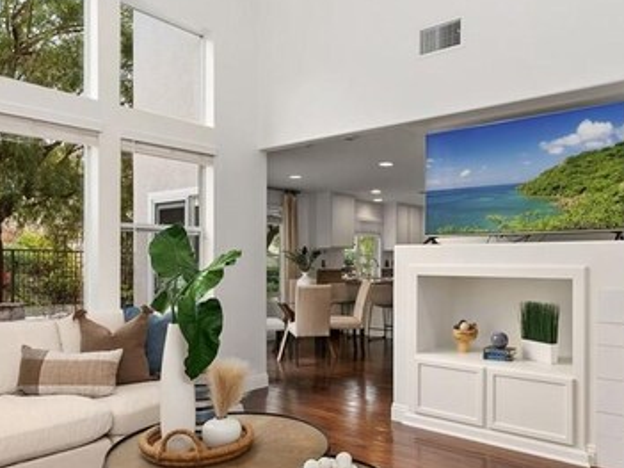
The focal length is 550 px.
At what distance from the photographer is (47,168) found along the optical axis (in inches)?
163

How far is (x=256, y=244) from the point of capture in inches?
212

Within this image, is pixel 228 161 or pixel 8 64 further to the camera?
pixel 228 161

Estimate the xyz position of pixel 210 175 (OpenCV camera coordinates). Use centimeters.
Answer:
(-92, -53, 512)

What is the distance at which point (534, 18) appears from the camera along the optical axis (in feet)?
11.9

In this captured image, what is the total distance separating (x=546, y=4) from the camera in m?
3.58

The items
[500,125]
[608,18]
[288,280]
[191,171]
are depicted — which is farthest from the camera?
[288,280]

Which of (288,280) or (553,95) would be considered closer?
(553,95)

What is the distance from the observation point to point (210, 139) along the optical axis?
5082 millimetres

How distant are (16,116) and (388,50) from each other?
2771 millimetres

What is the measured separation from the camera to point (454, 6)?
4067 millimetres

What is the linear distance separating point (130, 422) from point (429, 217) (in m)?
2.57

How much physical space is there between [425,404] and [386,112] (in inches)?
90.3

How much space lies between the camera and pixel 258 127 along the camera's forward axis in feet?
17.9

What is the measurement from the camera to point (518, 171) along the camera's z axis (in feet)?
12.5

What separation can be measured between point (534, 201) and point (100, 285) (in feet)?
10.7

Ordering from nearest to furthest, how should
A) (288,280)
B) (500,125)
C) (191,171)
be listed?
(500,125) → (191,171) → (288,280)

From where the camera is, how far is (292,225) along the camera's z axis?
385 inches

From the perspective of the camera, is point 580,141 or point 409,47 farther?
point 409,47

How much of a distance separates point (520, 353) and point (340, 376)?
230cm

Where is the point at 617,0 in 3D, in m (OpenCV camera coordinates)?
(1.85, -1.40, 3.29)

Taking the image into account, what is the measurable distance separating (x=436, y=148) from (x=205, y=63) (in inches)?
92.3

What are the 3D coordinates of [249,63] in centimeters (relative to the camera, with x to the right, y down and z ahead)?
(-60, -166, 547)
